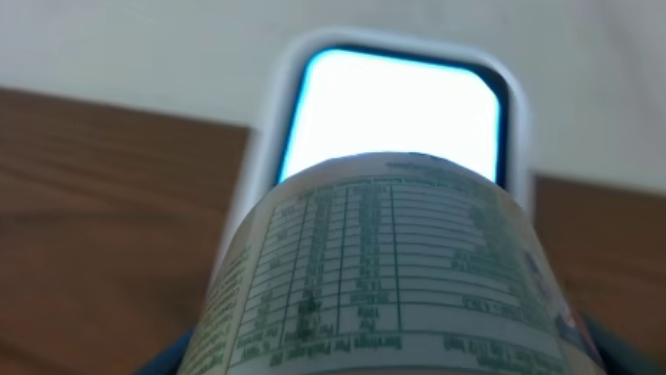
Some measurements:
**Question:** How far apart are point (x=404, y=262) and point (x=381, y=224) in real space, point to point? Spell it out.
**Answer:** Nine millimetres

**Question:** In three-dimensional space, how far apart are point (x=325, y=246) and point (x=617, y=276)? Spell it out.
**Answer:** One hundred ninety-two millimetres

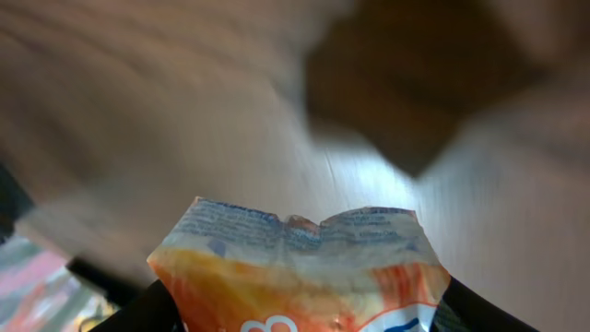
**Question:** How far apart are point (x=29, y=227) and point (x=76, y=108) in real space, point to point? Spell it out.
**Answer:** Four hundred eighty-five millimetres

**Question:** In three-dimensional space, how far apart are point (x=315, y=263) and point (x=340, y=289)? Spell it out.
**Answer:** Eight millimetres

